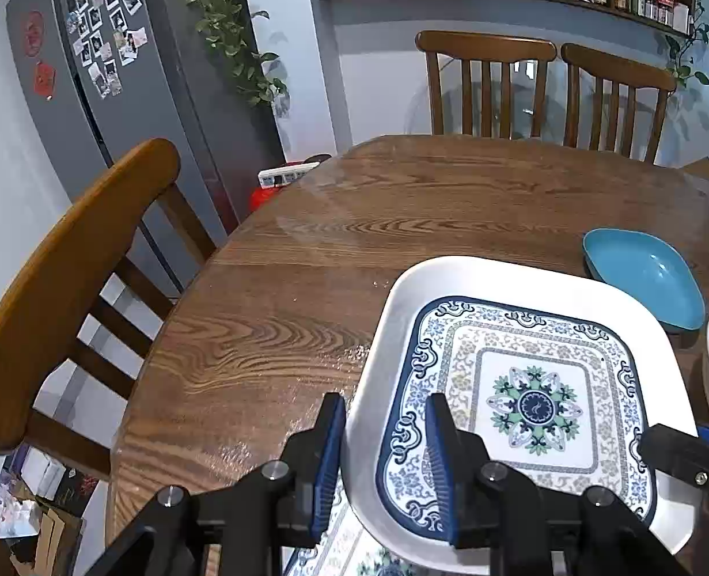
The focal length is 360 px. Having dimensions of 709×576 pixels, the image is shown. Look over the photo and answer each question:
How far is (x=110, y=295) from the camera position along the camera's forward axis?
4.648ft

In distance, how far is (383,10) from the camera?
95.6 centimetres

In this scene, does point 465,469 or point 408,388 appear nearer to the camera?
point 465,469

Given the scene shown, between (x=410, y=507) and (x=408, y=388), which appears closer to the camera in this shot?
(x=410, y=507)

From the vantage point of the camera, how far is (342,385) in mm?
245

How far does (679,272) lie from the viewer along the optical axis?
0.784 ft

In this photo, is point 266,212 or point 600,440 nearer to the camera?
point 600,440

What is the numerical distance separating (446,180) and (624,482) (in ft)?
1.263

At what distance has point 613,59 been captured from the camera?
695 mm

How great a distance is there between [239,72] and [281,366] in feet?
3.464

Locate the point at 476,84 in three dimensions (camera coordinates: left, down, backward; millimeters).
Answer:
(-368, -662, -947)

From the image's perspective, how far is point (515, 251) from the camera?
1.018ft

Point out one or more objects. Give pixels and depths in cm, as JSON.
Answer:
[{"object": "round dark-brown wooden desk", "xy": [365, 260], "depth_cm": 33.2}]

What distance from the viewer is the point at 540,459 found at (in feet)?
0.360

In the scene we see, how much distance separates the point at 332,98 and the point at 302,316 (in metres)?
1.118

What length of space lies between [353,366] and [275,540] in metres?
0.198

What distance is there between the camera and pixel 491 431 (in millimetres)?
122

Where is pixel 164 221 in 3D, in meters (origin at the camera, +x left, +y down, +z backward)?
(0.675, -0.243, -1.105)
